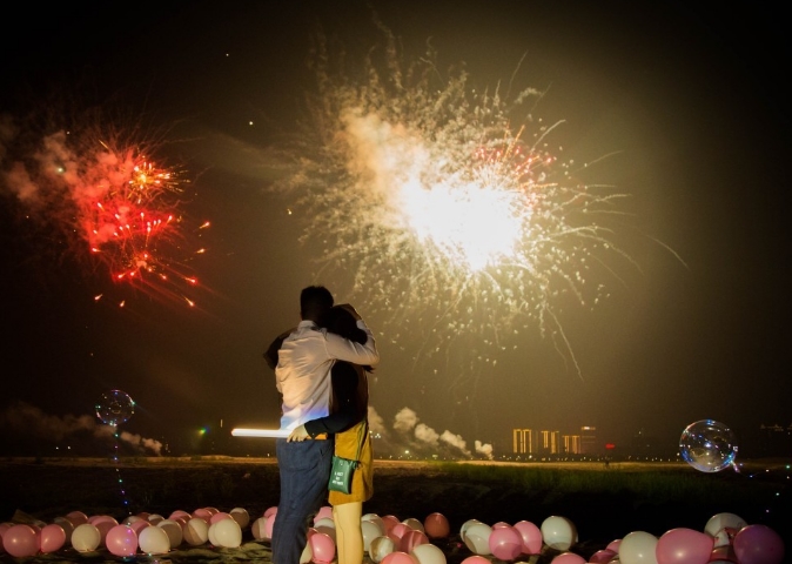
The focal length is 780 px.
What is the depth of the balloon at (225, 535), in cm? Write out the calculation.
Endpoints: (208, 534), (242, 534)
Actual span ≈ 25.2 cm
Span in the image = 242 - 208 = 34 px
Depth = focal length × actual span / span in the image = 780 × 25.2 / 34 = 578.1 cm
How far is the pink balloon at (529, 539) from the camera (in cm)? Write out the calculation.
Endpoints: (524, 520), (537, 554)
Actual span ≈ 26.3 cm
Span in the image = √((537 - 524)² + (554 - 520)²) = 36 px
Depth = focal length × actual span / span in the image = 780 × 26.3 / 36 = 569.8 cm
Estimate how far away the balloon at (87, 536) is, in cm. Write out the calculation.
Endpoints: (71, 538), (101, 538)
Actual span ≈ 21.8 cm
Span in the image = 101 - 71 = 30 px
Depth = focal length × actual span / span in the image = 780 × 21.8 / 30 = 566.8 cm
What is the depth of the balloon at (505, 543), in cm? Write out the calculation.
Endpoints: (505, 526), (505, 561)
Actual span ≈ 24.7 cm
Span in the image = 561 - 526 = 35 px
Depth = focal length × actual span / span in the image = 780 × 24.7 / 35 = 550.5 cm
